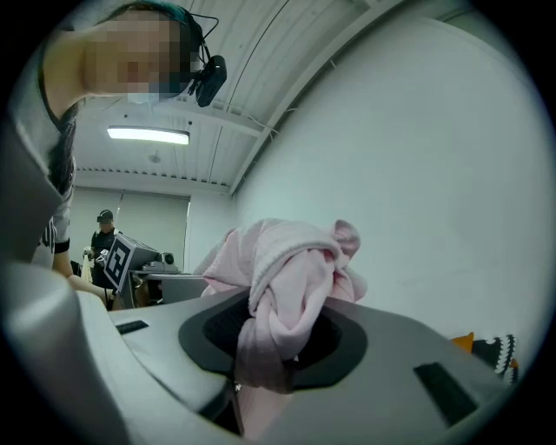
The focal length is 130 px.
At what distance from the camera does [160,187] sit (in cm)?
248.1

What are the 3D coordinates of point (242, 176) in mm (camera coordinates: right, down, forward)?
(-821, -1020, 2922)

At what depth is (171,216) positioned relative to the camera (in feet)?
8.780

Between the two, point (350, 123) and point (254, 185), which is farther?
point (254, 185)

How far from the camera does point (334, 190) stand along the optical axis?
807 millimetres

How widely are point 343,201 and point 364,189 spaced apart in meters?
0.146

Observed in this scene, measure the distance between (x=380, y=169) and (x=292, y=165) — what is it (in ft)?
2.885

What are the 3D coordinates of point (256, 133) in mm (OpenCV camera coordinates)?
(-297, -1219, 1626)

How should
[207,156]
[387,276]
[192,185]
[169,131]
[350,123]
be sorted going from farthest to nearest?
[192,185], [207,156], [169,131], [350,123], [387,276]

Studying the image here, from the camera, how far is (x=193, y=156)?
2.127 m

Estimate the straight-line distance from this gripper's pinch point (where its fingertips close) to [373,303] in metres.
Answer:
0.706

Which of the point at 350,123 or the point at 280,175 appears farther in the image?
the point at 280,175

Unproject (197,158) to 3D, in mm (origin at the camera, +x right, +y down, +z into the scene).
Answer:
(-1595, -1230, 2226)

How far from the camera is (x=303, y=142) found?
114.9 cm

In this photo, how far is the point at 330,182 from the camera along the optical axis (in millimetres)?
842

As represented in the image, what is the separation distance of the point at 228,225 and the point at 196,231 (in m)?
0.766

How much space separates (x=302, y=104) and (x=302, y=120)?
0.265 m

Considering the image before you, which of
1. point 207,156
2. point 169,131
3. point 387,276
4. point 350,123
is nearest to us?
point 387,276

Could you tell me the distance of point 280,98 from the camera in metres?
1.291

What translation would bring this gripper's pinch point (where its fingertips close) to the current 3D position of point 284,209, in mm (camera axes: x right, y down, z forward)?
(74, -161, 1224)

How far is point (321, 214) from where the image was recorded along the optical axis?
89.7cm

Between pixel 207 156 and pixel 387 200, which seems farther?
pixel 207 156

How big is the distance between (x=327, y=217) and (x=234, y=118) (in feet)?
5.629

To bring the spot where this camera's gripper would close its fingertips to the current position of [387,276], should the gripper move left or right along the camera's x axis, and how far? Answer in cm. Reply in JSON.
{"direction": "right", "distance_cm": 50.8}

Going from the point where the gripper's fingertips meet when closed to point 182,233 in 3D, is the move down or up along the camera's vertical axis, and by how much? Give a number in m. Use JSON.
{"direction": "down", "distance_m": 0.255}

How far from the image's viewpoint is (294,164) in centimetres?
124.0

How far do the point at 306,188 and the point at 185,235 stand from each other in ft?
9.691
